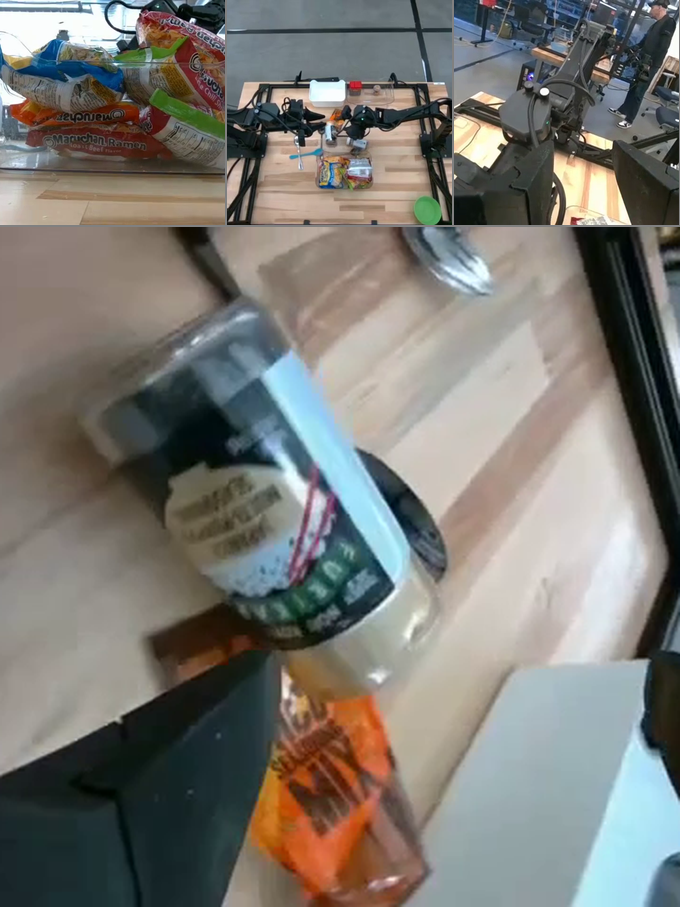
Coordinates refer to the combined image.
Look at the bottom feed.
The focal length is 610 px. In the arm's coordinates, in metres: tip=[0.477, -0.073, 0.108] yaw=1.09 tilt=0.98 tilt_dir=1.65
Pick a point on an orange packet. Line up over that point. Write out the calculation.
Orange packet: pixel (333, 783)
Spot straight below the gripper: (133, 656)
Gap right in the image ≈ 0.063 m
Gap up in the image ≈ -0.045 m
Image right, in the arm's axes = (cos(yaw), sin(yaw)) = (cos(1.09), sin(1.09)) = (0.462, 0.887)
Image up, in the arm's axes = (-sin(yaw), cos(yaw)) = (-0.887, 0.462)
Move = gap right × image right + gap up × image up = 0.063 × (0.462, 0.887) + (-0.045) × (-0.887, 0.462) = (0.069, 0.035) m
New position = tip + move = (0.477, -0.073) + (0.069, 0.035) = (0.546, -0.038) m
Distance to move = √(0.069² + 0.035²) = 0.077 m
Lined up to begin with (within 0.02 m)? 0.077 ≥ 0.02, so no
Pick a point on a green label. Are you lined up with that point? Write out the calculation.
Green label: pixel (331, 603)
Spot straight below the gripper: (133, 656)
Gap right in the image ≈ 0.035 m
Gap up in the image ≈ 0.016 m
Image right, in the arm's axes = (cos(yaw), sin(yaw)) = (cos(1.09), sin(1.09)) = (0.462, 0.887)
Image up, in the arm's axes = (-sin(yaw), cos(yaw)) = (-0.887, 0.462)
Move = gap right × image right + gap up × image up = 0.035 × (0.462, 0.887) + 0.016 × (-0.887, 0.462) = (0.002, 0.038) m
New position = tip + move = (0.477, -0.073) + (0.002, 0.038) = (0.479, -0.035) m
Distance to move = √(0.002² + 0.038²) = 0.038 m
Lined up (within 0.02 m)? 0.038 ≥ 0.02, so no
